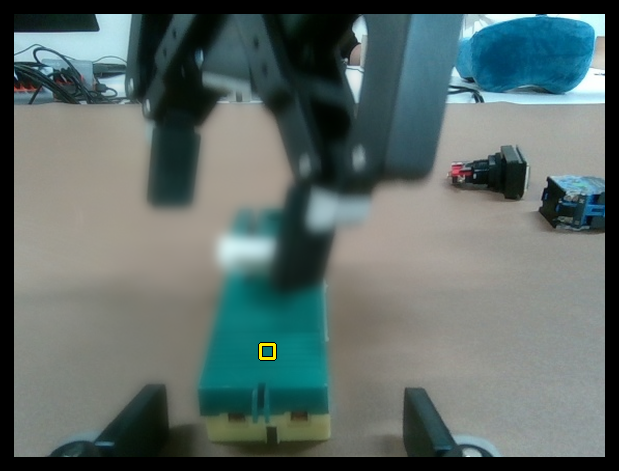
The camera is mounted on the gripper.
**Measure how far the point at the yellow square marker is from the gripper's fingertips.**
About 0.038 metres.

